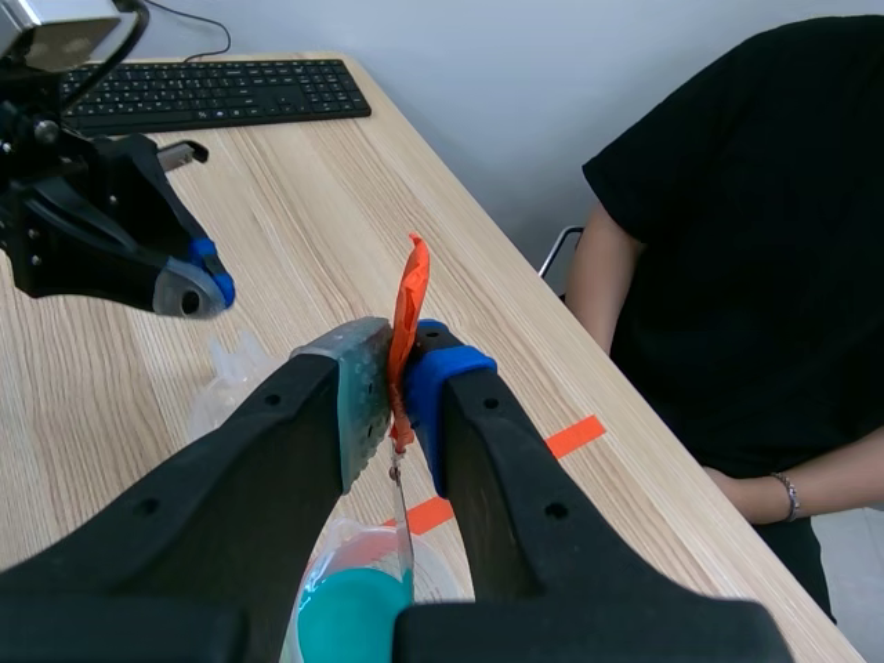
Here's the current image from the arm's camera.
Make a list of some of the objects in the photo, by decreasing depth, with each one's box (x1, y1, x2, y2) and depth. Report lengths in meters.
- black keyboard: [61, 59, 372, 135]; 0.605 m
- orange tape strip: [384, 416, 605, 535]; 0.414 m
- clear plastic cup: [280, 519, 465, 663]; 0.314 m

